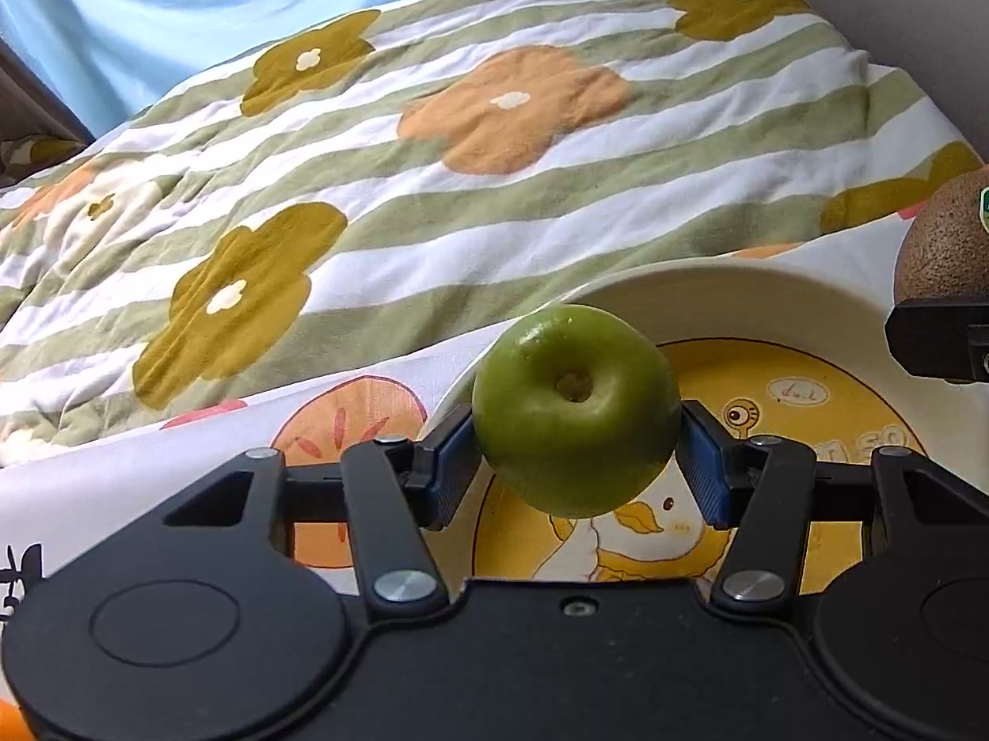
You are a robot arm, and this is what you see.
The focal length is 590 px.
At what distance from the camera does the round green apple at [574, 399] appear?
Maybe 12.9cm.
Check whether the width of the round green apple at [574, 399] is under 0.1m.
yes
